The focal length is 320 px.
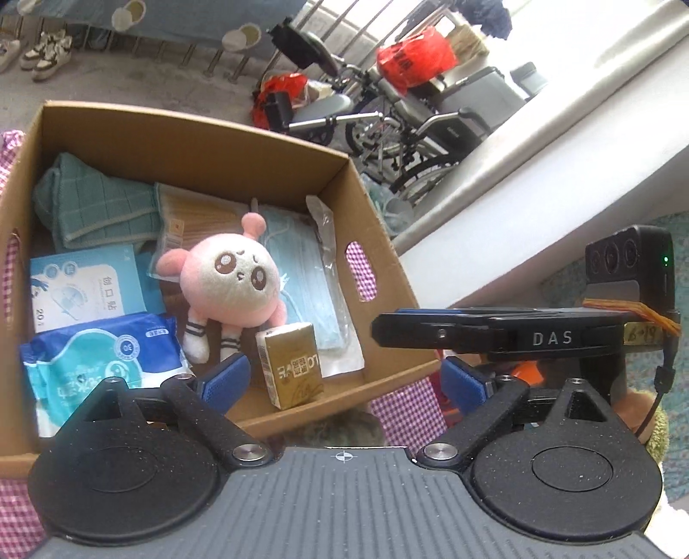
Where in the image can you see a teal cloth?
[95,207]

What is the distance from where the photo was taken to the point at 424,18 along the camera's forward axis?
1.228m

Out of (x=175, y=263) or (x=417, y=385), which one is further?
(x=417, y=385)

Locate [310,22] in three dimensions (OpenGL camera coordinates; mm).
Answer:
(-174, 1298, -1206)

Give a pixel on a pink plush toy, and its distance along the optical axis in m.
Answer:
[233, 284], 0.261 m

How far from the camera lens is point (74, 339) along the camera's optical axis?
0.177 meters

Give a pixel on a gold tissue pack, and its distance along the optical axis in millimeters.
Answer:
(291, 366), 290 millimeters

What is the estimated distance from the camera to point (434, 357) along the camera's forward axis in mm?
310

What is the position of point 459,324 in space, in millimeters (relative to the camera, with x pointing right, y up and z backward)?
(55, -20, -150)

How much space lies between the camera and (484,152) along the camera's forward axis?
1024mm

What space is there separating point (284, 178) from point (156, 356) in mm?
259

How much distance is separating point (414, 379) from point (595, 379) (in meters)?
0.160

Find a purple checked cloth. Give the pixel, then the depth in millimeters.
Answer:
[401,409], 408 millimeters

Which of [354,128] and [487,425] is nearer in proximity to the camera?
[487,425]

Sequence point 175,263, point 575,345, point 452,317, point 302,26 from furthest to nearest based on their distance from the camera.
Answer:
point 302,26 > point 175,263 > point 452,317 > point 575,345

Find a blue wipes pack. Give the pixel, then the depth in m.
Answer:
[99,366], 0.182 m

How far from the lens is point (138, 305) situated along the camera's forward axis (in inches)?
9.43

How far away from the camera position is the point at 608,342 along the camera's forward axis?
0.113 meters

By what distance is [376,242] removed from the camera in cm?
37.3

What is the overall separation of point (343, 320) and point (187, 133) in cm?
27.6

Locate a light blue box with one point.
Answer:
(86, 293)

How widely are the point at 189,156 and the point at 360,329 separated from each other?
0.280m

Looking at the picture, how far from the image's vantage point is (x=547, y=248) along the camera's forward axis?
843 mm
